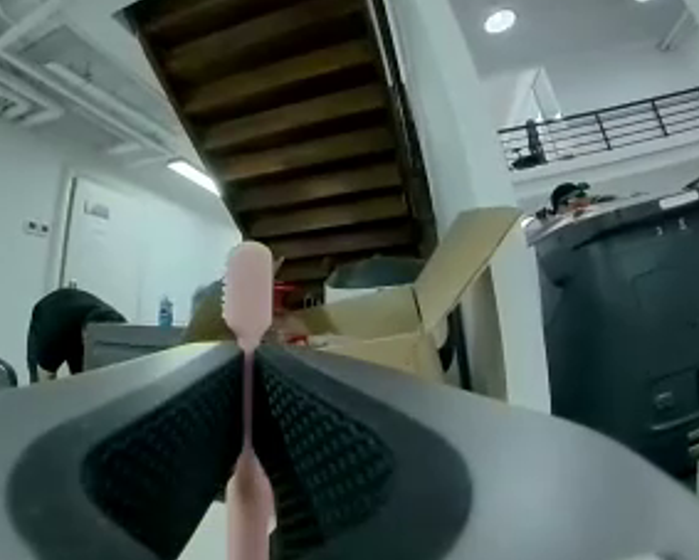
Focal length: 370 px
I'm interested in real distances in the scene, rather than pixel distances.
From pixel 228,114 to pixel 517,284 it is 1.81 metres.
Between pixel 156,168 and pixel 482,99, the greater distance from the camera belongs to pixel 156,168.
Measured from the camera, the closer of pixel 517,284 and pixel 124,48 is pixel 517,284.
Looking through the camera, pixel 13,87 is about 1.46 metres away.
The distance from the camera to pixel 438,297 is 0.76 metres.
The distance from the camera to pixel 228,114 is 1.95 metres.
